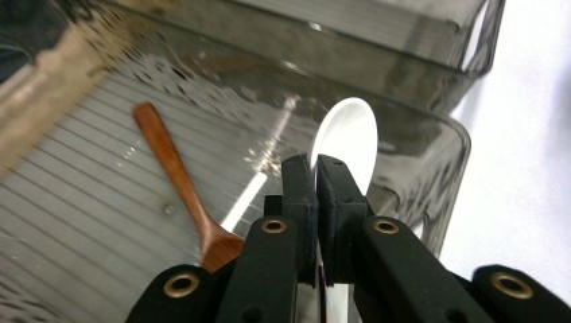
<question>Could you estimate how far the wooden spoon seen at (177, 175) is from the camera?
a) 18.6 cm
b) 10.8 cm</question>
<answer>a)</answer>
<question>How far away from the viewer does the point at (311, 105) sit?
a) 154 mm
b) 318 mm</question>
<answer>a)</answer>
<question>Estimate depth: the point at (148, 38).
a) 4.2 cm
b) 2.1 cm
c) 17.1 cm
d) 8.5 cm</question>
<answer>c)</answer>
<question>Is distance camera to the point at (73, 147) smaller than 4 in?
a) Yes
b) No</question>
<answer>b)</answer>
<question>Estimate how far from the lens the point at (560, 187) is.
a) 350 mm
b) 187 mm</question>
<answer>b)</answer>
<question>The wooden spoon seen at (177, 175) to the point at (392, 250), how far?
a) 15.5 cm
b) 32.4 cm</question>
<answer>a)</answer>
